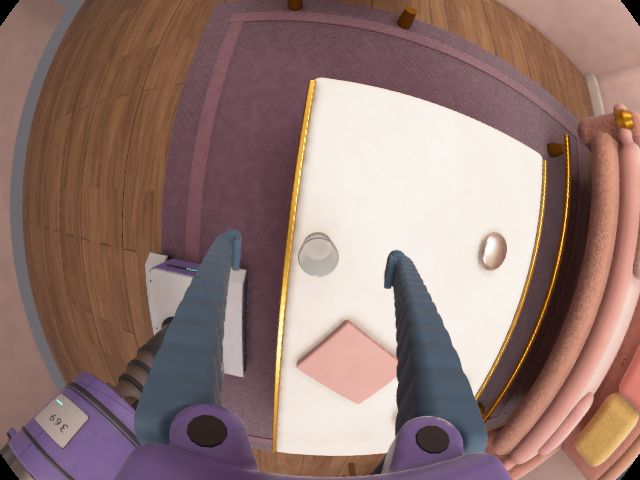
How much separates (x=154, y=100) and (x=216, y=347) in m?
1.379

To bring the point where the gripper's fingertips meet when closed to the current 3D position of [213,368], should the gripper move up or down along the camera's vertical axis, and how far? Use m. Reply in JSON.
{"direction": "down", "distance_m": 0.021}

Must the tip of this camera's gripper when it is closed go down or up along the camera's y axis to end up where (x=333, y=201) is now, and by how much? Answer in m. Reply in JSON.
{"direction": "up", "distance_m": 0.110}

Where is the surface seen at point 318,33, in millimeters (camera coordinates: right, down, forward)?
(-7, -1004, 811)

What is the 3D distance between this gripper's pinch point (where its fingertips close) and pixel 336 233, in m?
0.238

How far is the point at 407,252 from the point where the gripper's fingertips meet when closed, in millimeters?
329

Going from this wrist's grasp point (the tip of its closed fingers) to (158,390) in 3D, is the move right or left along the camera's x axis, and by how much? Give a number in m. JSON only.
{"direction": "left", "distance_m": 0.037}

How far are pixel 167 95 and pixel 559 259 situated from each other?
230.2 centimetres

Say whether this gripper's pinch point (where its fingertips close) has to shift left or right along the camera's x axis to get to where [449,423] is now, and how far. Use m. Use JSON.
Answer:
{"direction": "right", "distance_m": 0.042}

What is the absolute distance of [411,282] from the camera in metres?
0.185

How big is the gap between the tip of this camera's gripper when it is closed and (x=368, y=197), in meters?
0.276

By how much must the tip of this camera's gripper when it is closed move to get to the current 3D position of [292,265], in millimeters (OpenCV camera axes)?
(-57, 38, 242)

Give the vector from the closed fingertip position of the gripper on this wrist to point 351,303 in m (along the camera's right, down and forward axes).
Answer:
(0.087, 0.136, 0.260)

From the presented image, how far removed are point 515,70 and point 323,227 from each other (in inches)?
66.39

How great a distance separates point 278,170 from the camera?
926 mm

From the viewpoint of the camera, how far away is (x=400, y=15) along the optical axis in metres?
0.734

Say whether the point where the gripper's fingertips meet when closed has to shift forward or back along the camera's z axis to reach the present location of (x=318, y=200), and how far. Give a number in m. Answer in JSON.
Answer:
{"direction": "forward", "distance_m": 0.217}

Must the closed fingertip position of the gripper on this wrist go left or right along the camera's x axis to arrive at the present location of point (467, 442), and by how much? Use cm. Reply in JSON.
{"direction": "right", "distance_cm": 4.8}

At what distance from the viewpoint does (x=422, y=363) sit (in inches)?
3.05

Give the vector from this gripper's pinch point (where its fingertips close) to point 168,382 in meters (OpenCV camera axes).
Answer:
(-0.036, 0.019, -0.254)
